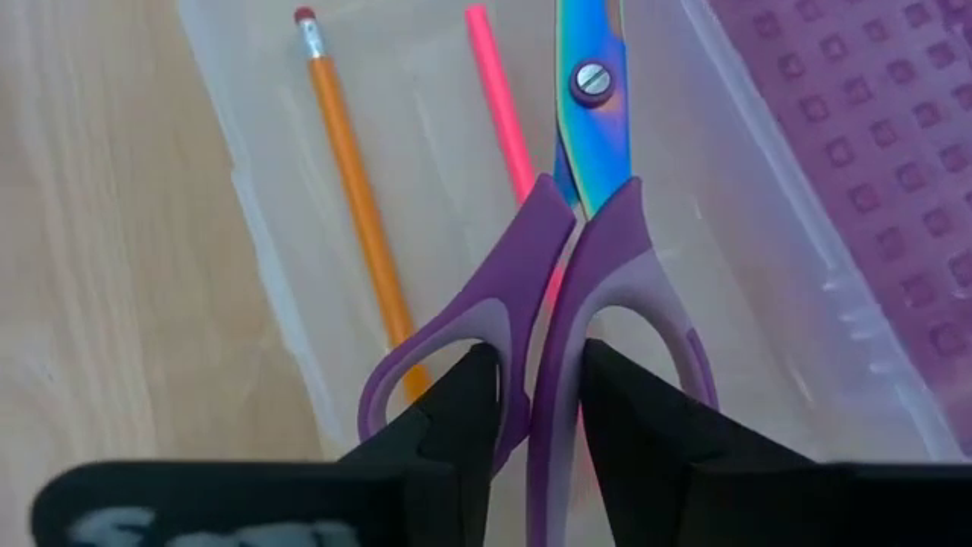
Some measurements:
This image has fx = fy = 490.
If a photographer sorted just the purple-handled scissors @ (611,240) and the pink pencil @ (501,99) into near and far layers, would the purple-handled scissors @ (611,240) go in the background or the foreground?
the foreground
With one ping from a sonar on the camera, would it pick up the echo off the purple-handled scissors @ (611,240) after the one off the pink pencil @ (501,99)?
no
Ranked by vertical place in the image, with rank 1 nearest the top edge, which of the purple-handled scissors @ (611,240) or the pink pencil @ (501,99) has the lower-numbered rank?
the pink pencil
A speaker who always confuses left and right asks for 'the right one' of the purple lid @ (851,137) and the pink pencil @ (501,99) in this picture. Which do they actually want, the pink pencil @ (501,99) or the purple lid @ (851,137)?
the pink pencil
